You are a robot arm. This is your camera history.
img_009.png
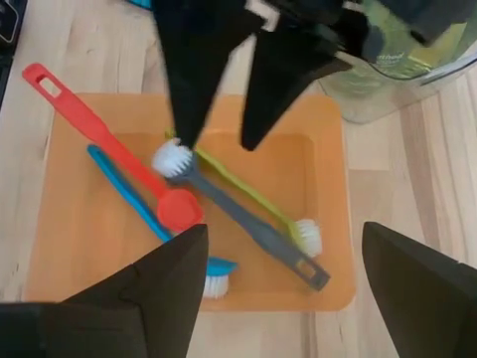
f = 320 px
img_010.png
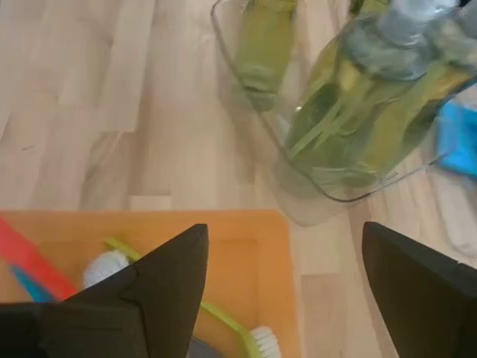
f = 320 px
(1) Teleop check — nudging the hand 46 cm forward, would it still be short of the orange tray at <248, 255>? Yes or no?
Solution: No
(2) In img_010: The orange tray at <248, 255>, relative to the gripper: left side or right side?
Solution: left
